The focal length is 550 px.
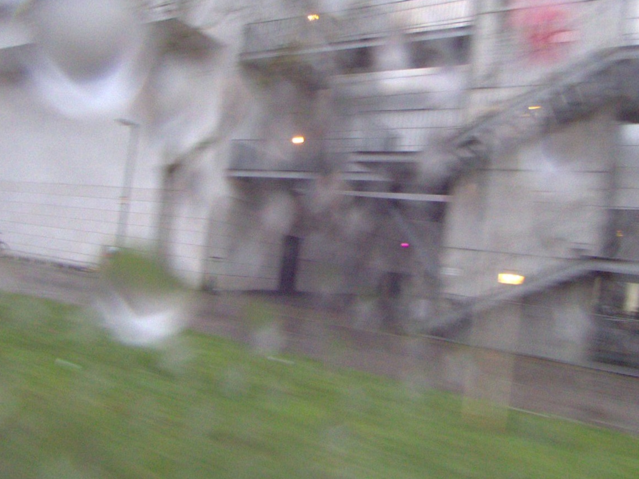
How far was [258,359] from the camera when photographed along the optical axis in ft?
24.1

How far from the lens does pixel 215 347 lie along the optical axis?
794cm

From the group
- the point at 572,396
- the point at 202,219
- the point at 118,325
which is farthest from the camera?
the point at 202,219

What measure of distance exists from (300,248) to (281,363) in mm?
17185

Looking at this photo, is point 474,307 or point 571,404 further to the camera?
point 474,307

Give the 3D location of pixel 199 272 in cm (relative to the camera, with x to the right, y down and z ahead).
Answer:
(-425, 112, 1954)

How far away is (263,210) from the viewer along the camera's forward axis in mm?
22032

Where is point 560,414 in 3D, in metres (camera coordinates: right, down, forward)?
(2.77, 1.92, 6.05)

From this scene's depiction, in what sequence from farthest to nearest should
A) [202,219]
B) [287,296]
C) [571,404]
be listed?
[287,296]
[202,219]
[571,404]

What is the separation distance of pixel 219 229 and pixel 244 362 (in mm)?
13281

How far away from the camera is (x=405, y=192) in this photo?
58.8 ft

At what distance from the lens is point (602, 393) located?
8484 mm

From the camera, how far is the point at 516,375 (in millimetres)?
9096

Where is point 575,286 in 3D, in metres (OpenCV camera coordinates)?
(6.15, 1.08, 12.87)

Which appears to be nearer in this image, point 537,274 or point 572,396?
point 572,396

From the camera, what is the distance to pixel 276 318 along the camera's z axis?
1384 cm

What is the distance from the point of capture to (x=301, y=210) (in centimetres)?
2417

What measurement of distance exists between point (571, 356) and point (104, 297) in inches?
456

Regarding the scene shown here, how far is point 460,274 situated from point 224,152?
9916mm

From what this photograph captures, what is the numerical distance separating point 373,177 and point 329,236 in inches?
385

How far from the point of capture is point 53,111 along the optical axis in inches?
993

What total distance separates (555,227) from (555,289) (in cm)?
149

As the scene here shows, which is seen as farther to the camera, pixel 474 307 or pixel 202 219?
pixel 202 219
